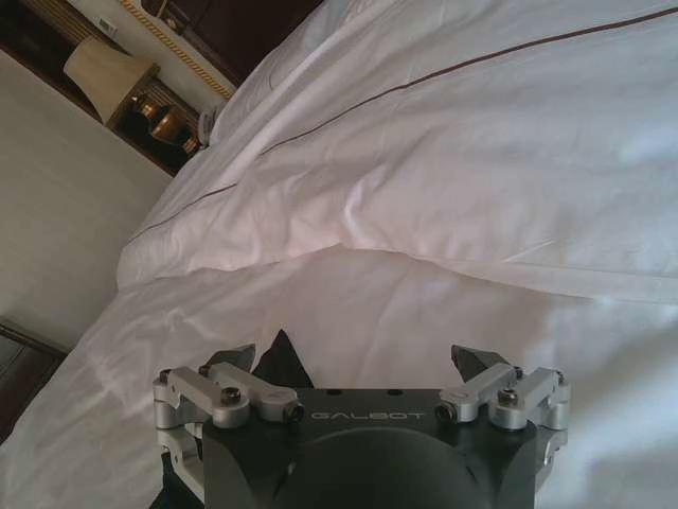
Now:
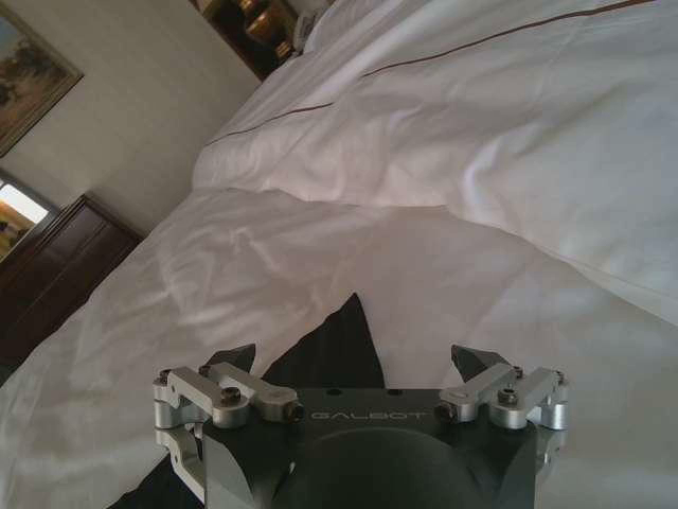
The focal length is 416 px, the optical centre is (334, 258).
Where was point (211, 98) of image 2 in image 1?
[125, 200]
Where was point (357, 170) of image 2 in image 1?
[268, 231]
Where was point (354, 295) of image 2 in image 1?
[281, 331]
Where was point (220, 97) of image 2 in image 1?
[135, 198]
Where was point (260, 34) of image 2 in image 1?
[165, 135]
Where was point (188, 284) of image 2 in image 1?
[127, 376]
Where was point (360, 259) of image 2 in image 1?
[283, 304]
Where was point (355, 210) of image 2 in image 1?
[274, 267]
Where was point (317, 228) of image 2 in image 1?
[243, 291]
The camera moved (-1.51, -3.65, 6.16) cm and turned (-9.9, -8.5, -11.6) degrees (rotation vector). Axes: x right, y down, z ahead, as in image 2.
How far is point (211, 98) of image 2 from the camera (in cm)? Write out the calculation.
Same point in image 1: (125, 200)
Lens distortion: small
Without the rotation = (125, 200) rotated by (9.9, 8.5, 11.6) degrees = (212, 95)
Parallax in y = 95 - 98 = -3 px, too small to triangulate
Depth by eye ≈ 330.5 cm
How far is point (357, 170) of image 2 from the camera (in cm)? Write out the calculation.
Same point in image 1: (268, 231)
Lens distortion: small
Without the rotation = (268, 231) rotated by (9.9, 8.5, 11.6) degrees = (343, 152)
Parallax in y = 152 - 170 = -18 px
Pixels from centre = 152 - 258 = -106 px
Depth = (focal length · move down - pixels from centre · move ahead) / parallax = (416 · (-3.65) - (-106) · 6.16) / (-18) = (-1518.4 - (-652.96)) / (-18) = -865.44 / (-18) = 48.1 cm
